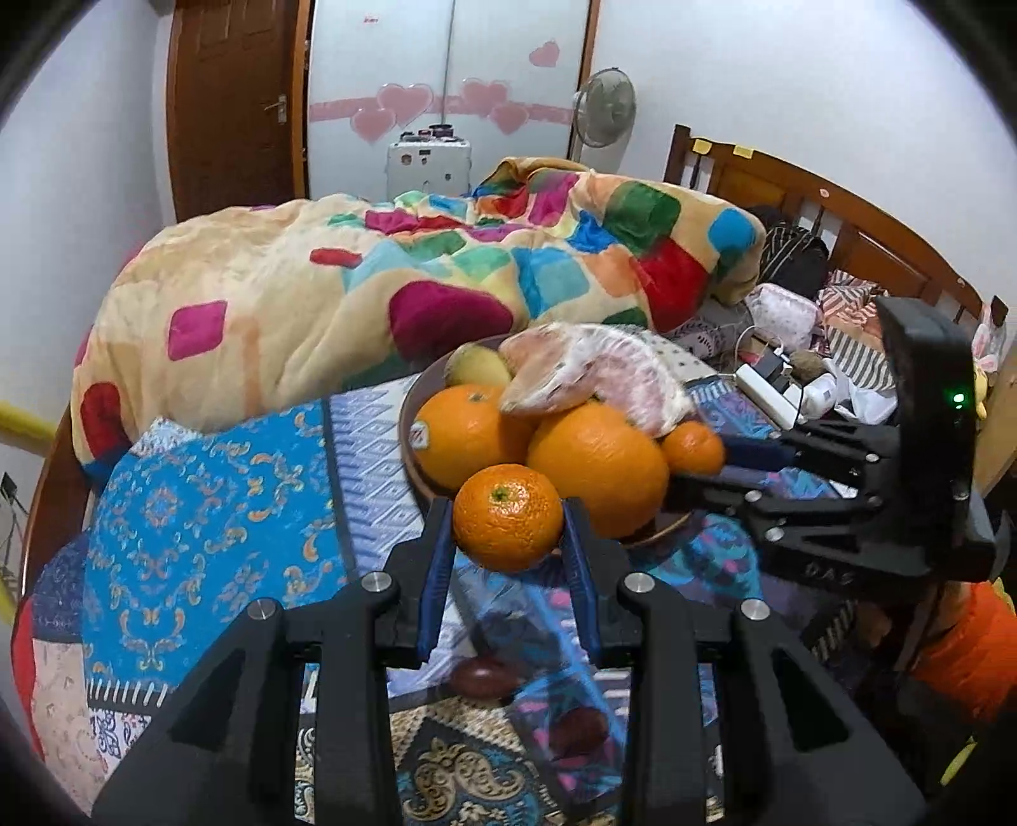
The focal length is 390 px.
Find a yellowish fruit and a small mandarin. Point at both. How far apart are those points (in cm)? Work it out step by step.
Yellowish fruit: pixel (477, 366), depth ≈ 24.0 cm
Small mandarin: pixel (506, 516), depth ≈ 10.7 cm
Difference across the image ≈ 6.0 cm
Depth difference = 24.0 − 10.7 = 13.3 cm
Distance = √(difference across the image² + depth difference²) = √(6.0² + 13.3²) = 14.6 cm
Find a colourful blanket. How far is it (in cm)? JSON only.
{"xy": [382, 279], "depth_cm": 41.8}
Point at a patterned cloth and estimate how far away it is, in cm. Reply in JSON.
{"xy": [208, 509], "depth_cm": 18.0}
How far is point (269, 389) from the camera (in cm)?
37.2
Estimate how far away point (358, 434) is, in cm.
24.0
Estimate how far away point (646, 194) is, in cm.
63.4
